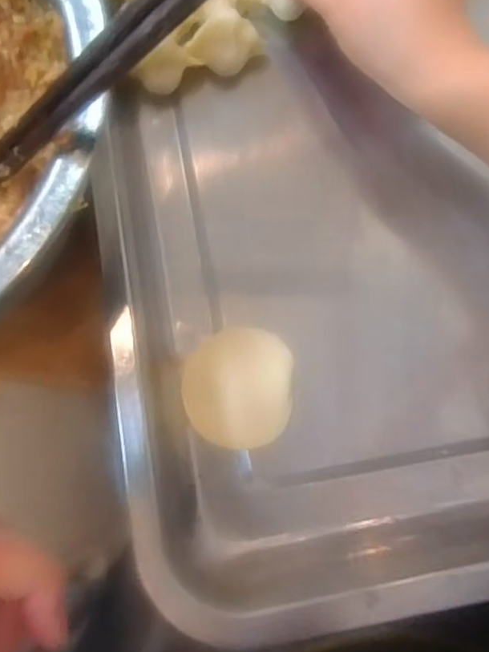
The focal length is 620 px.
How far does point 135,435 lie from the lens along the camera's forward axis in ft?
0.920

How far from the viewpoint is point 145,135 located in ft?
1.175

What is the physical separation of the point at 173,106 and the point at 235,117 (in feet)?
0.130

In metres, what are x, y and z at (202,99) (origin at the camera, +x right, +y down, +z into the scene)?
(-0.027, -0.145, 0.374)

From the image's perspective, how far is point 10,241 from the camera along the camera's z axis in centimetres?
21.5

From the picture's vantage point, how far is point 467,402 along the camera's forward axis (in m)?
0.364

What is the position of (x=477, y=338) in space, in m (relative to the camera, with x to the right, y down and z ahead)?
(0.129, 0.002, 0.368)

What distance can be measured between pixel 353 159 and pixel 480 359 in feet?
0.444

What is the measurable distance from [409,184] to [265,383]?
5.94 inches

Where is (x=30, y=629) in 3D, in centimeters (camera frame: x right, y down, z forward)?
(-7.0, 9.4, 21.8)

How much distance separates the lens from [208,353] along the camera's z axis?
0.336 metres

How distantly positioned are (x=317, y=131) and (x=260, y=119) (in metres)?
0.037

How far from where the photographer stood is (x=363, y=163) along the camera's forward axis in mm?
379

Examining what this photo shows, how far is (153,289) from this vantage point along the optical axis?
333 millimetres

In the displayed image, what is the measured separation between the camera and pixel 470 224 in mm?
370

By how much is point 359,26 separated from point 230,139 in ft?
0.335

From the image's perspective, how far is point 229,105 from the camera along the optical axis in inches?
14.84
